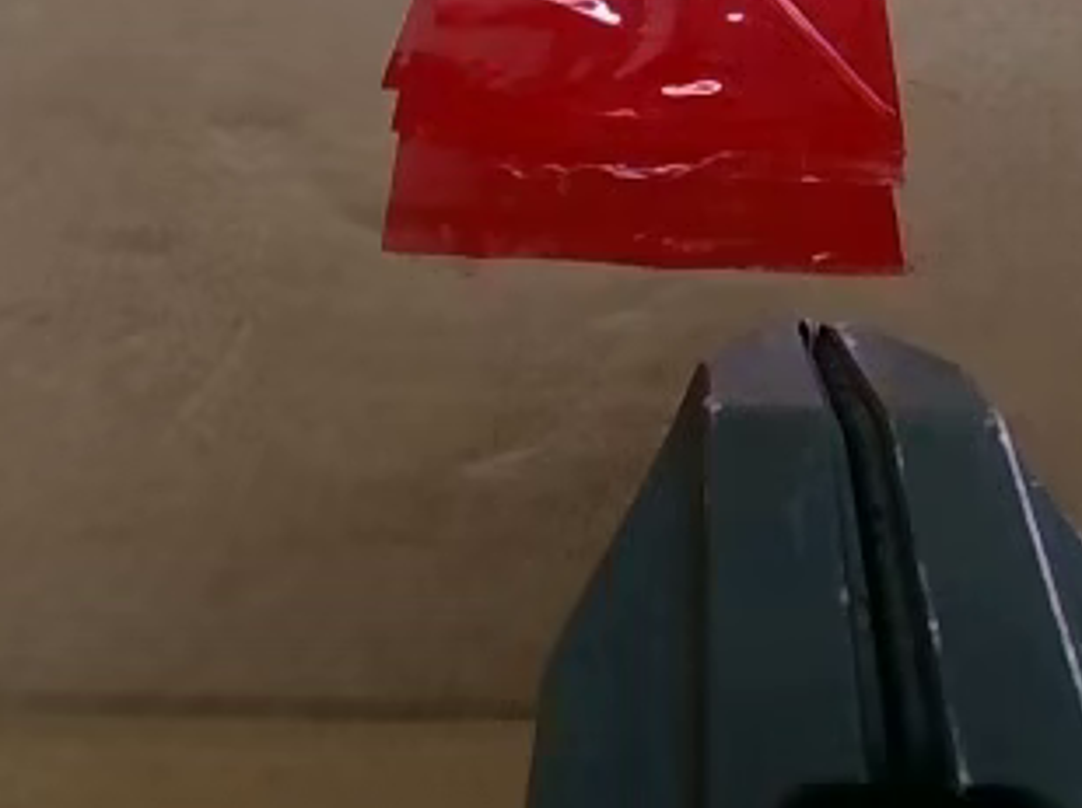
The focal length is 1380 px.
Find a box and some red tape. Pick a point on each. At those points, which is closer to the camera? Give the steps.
Box: at (99, 540), depth ≈ 9.5 cm
Red tape: at (642, 71), depth ≈ 13.5 cm
Comparison: 9.5 < 13.5
Closer to the camera: box
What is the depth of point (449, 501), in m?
0.100
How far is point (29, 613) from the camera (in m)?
0.091
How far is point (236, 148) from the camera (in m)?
0.124
